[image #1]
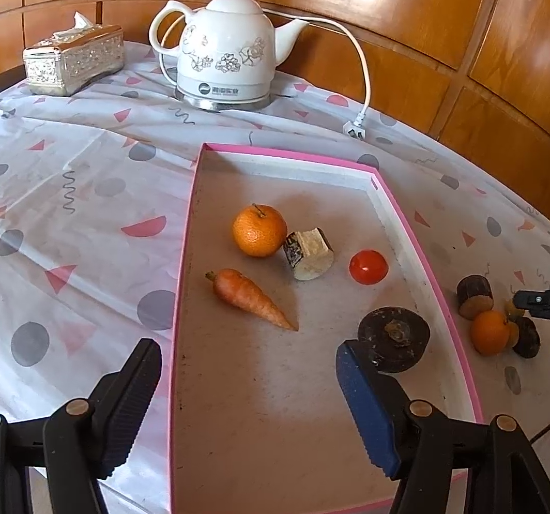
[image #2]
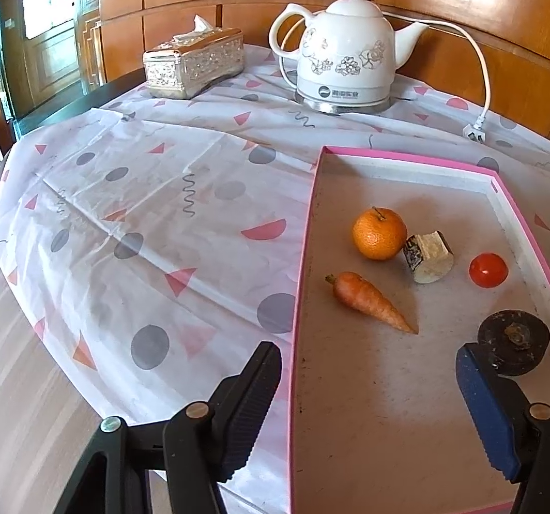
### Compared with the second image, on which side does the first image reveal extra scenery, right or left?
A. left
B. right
B

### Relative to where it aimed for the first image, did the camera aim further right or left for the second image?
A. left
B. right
A

